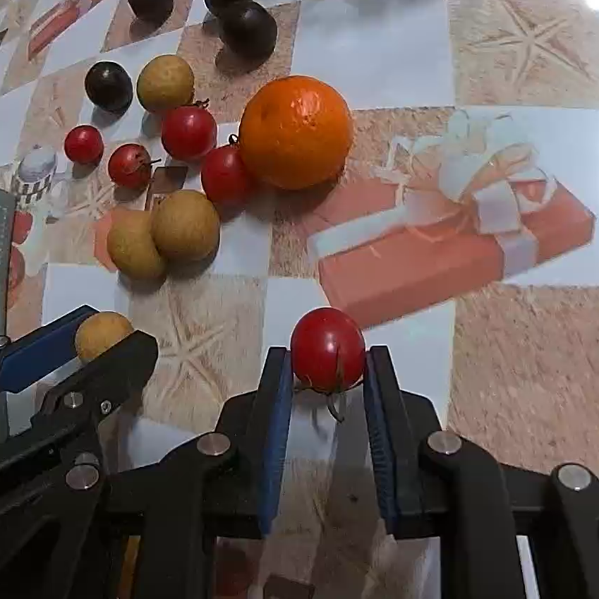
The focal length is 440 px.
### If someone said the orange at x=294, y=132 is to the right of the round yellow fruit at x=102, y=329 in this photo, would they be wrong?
No.

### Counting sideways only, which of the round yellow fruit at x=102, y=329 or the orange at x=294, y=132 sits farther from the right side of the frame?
The round yellow fruit.

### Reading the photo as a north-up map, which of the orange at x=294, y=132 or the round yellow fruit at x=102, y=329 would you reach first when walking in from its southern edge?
The round yellow fruit.

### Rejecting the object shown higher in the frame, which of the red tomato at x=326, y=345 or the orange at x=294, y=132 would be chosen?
The red tomato.

